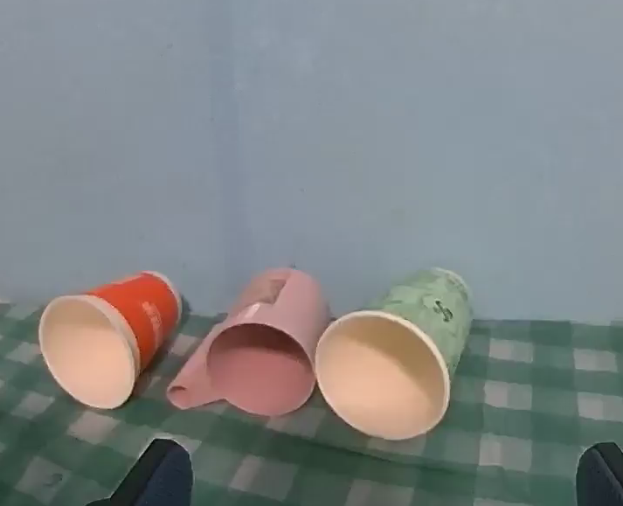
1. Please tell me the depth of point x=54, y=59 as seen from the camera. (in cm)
roughly 43.6 centimeters
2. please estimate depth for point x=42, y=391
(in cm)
roughly 39.1 centimeters
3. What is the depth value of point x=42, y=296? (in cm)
roughly 54.5 centimeters
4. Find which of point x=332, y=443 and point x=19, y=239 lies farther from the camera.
point x=19, y=239
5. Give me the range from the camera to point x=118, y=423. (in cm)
roughly 35.2 centimeters
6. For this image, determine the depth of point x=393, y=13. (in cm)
roughly 35.9 centimeters
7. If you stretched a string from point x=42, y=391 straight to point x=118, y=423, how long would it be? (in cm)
roughly 9.2 centimeters
